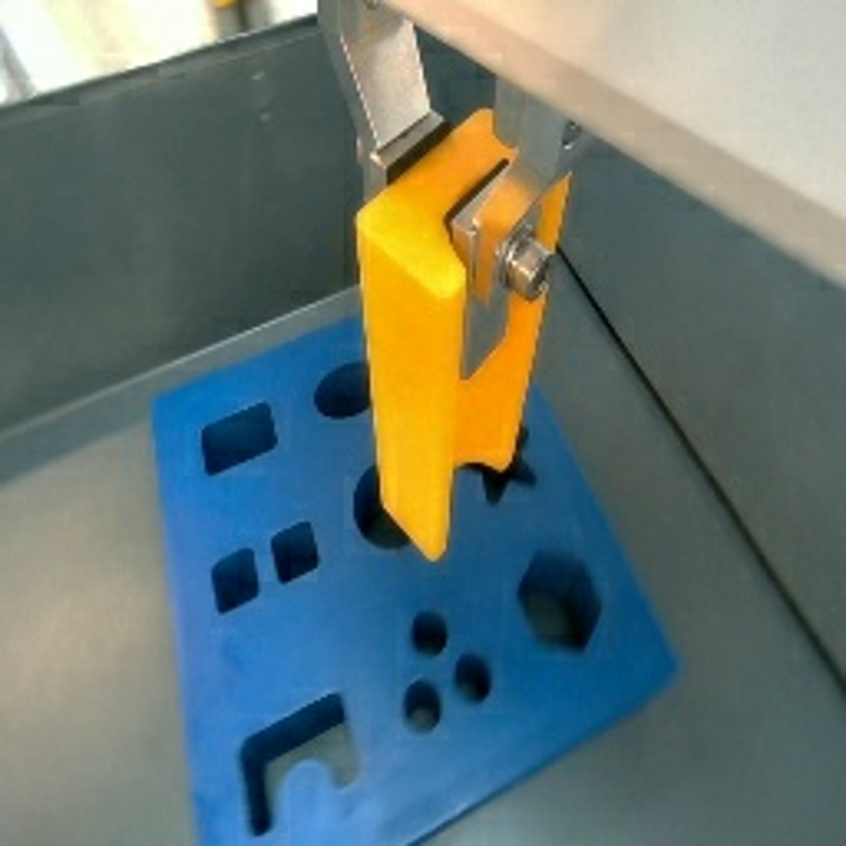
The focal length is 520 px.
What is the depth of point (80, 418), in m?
0.378
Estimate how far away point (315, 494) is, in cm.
29.2
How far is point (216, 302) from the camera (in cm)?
39.2
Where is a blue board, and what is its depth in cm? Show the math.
Position in the image: (342, 685)
Edge pixels: (172, 604), (622, 555)
Size in pixels = sqrt((622 - 172)^2 + (604 - 555)^2) = 453 px
Real size ≈ 23.7 cm
Distance = focal length * real size / size in pixels = 520 * 23.7 / 453 = 27.2 cm
